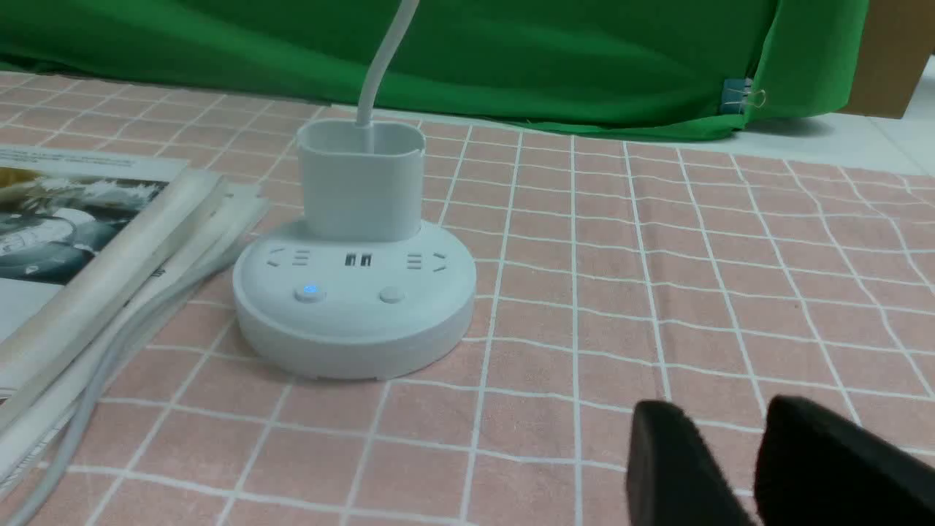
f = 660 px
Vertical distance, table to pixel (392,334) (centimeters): 2.6
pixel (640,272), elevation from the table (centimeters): 0.0
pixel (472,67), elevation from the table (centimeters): 4.4
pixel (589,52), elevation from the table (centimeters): 6.8
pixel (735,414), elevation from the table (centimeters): 0.0
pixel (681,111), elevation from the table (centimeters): 2.3
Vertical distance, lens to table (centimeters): 24.7
